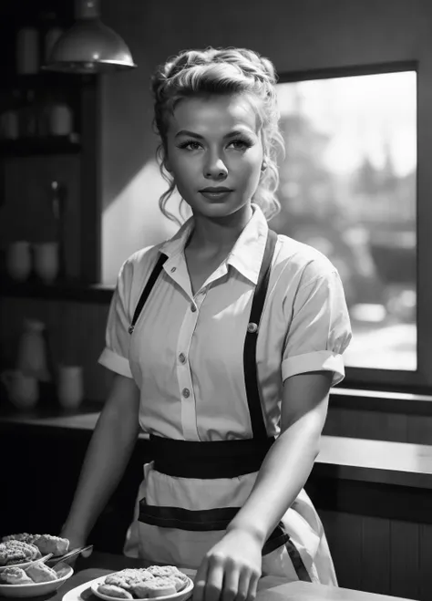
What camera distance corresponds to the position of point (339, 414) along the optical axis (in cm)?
315

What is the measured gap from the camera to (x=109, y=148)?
3617mm

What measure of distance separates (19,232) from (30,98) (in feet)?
1.91

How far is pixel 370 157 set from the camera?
3.25 meters

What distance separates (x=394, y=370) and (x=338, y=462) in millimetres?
778

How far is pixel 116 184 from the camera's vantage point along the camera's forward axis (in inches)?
143

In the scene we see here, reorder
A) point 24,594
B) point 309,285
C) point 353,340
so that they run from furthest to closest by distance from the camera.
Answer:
point 353,340, point 309,285, point 24,594

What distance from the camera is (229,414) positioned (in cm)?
177

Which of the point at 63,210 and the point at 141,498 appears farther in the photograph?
the point at 63,210

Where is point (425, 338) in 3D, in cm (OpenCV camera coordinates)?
(73, 13, 307)

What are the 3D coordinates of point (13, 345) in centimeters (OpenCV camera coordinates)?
(-91, 20, 393)

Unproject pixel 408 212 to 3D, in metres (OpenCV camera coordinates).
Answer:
(0.70, -0.32, 3.18)

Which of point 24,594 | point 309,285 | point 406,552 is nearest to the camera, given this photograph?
point 24,594

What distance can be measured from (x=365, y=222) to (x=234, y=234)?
1.49 meters

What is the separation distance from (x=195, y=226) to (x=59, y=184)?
185cm

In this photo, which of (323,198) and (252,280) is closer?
(252,280)

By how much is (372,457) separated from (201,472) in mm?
927

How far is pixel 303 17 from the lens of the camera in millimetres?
3234

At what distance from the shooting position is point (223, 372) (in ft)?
5.74

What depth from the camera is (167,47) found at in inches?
138

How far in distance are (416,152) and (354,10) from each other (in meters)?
0.56

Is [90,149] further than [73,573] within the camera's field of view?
Yes

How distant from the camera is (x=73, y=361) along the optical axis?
3.77m
